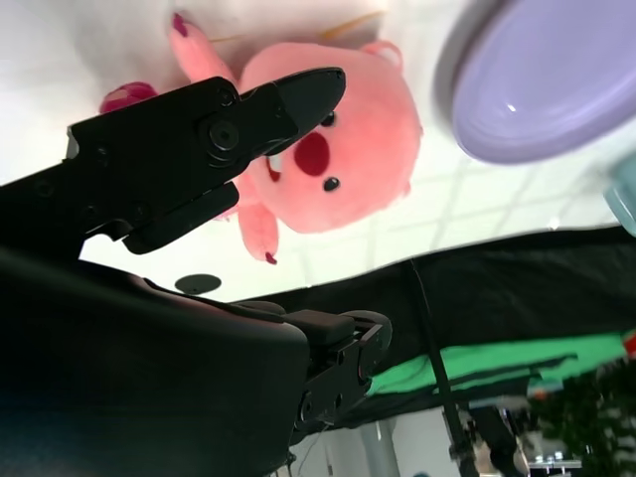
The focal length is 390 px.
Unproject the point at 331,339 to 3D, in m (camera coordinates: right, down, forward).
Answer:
(0.003, 0.030, 0.122)

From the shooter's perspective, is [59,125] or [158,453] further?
[59,125]

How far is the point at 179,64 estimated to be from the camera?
24.6 centimetres

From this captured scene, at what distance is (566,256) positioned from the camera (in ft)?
2.959

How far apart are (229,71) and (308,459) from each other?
1.669m

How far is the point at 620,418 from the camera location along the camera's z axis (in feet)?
12.259

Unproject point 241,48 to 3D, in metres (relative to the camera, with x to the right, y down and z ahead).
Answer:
(-0.050, -0.122, 0.246)

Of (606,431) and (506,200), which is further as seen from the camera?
(606,431)

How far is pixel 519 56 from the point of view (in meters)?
0.287

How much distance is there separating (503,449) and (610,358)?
239.5 cm

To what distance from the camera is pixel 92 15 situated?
0.693ft

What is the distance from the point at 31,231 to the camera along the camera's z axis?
0.061 m

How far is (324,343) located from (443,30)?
241mm

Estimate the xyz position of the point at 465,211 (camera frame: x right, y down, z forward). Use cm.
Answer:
(17.6, -3.7, 47.6)

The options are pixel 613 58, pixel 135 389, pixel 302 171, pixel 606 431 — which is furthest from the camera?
pixel 606 431

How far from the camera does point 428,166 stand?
1.275 feet

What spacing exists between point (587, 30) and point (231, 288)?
0.466 m

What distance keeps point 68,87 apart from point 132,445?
25.7 centimetres

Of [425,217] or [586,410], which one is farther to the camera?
[586,410]

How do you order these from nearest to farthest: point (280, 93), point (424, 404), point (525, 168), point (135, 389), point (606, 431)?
point (135, 389) → point (280, 93) → point (525, 168) → point (424, 404) → point (606, 431)

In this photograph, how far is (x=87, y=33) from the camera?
21.8 centimetres

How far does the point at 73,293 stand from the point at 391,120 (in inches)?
8.32

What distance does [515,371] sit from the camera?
3.517ft
